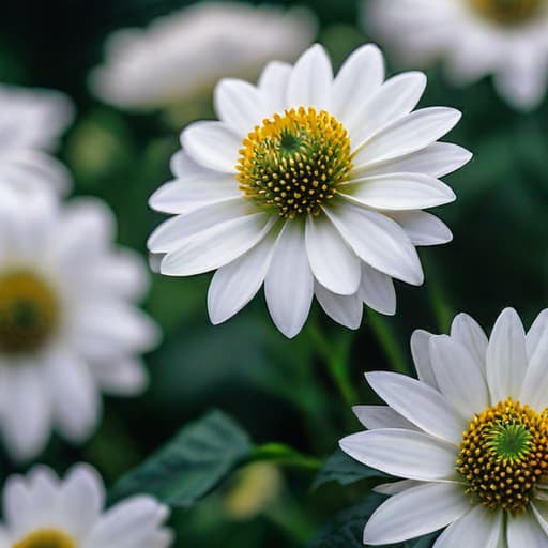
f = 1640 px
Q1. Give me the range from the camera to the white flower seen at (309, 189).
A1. about 383mm

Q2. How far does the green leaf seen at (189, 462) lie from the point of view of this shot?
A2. about 411mm

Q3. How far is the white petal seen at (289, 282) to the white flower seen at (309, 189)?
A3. about 33mm

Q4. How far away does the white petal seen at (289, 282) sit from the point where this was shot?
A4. about 359mm

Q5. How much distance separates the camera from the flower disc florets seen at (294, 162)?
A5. about 388mm

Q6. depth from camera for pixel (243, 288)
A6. about 360mm

